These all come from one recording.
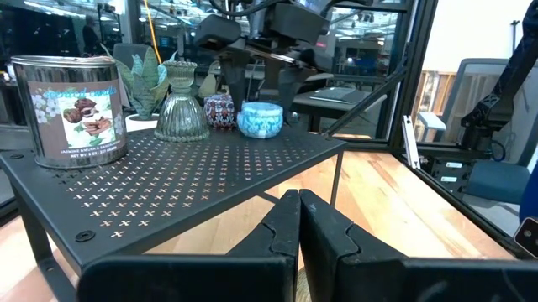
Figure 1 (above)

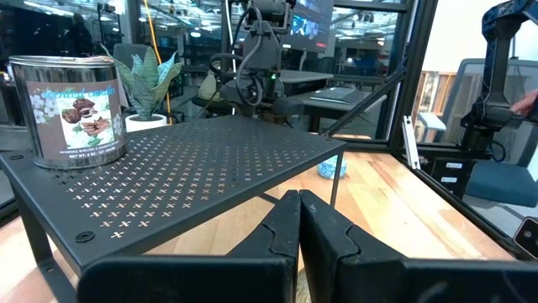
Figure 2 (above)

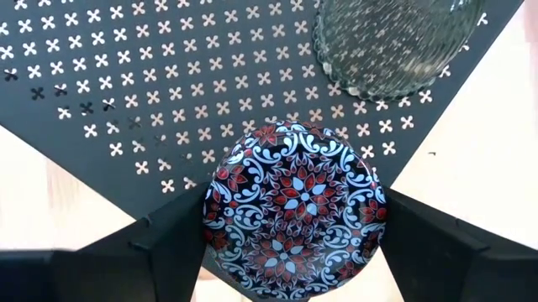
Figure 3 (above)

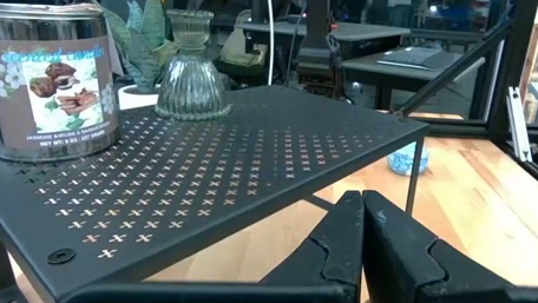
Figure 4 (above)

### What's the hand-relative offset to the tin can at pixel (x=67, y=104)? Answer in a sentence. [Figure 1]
Go 0.177 meters to the left, 0.018 meters up and 0.124 meters forward.

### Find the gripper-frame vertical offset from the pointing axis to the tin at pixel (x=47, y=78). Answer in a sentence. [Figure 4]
The tin at pixel (x=47, y=78) is 0.014 meters up.

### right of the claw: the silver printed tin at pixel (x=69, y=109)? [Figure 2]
no

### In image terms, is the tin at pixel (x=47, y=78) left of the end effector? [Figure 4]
yes

